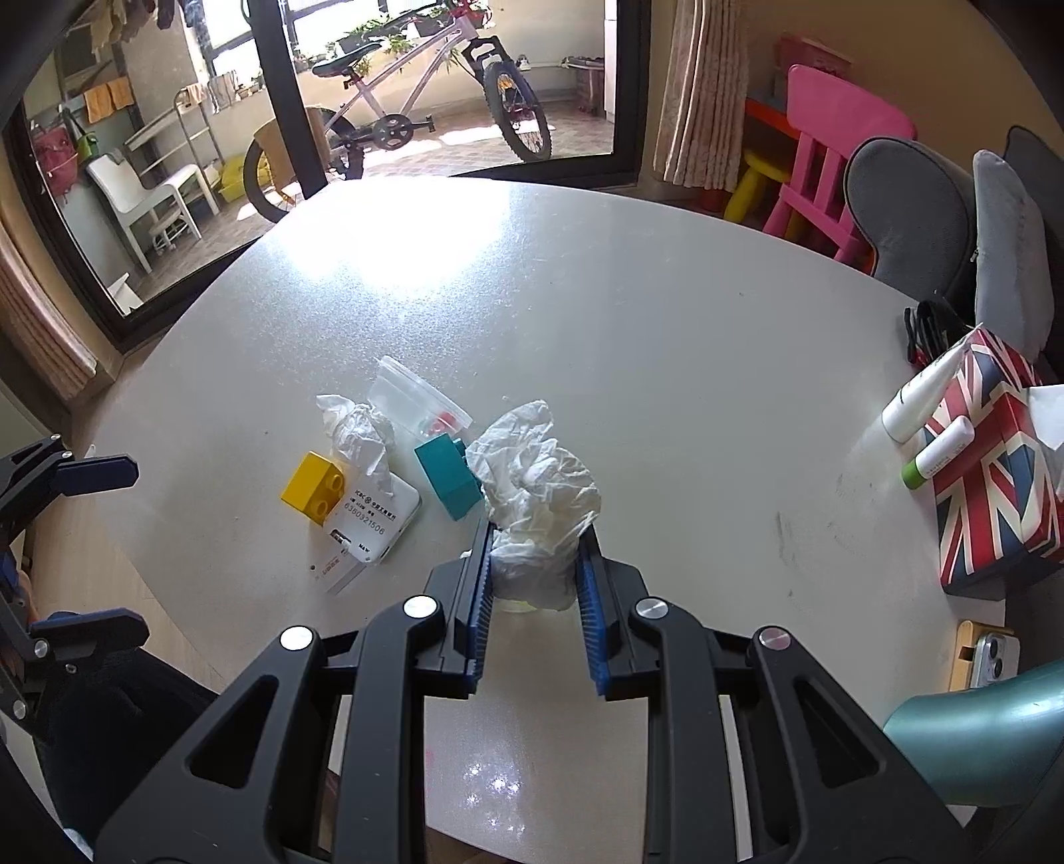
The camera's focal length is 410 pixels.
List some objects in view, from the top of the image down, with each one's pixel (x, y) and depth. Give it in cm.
- bicycle: [520, 116]; 123.2 cm
- clear plastic container: [406, 399]; 20.2 cm
- teal toy block: [441, 458]; 19.4 cm
- yellow toy block: [317, 485]; 18.9 cm

